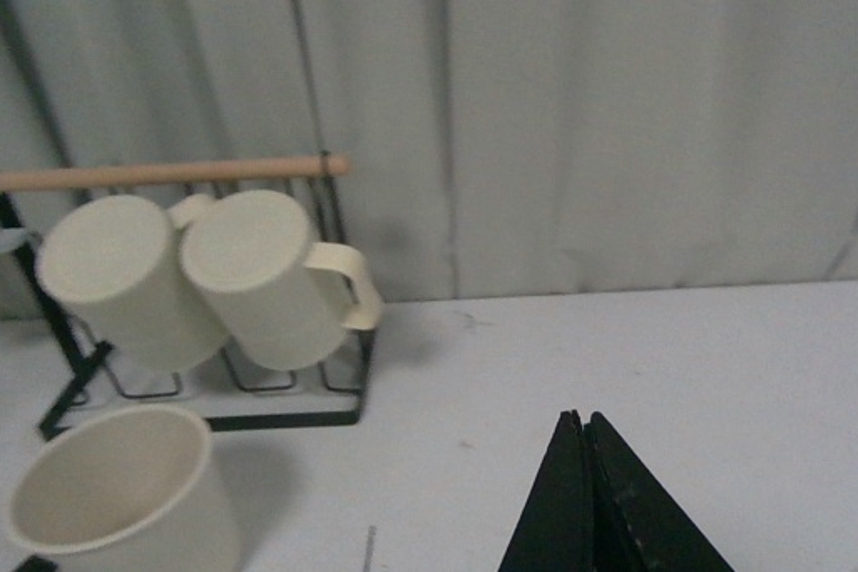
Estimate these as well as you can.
1. I want to know how far the cup at 275,283 is from the camera. In meters, please.
Approximately 0.377 m.
2. Actual length of the cup at 275,283, please. In meters, please.
Roughly 0.121 m at its longest.
3. What's the actual width across the cup at 275,283? In meters, please.
0.077 m wide.
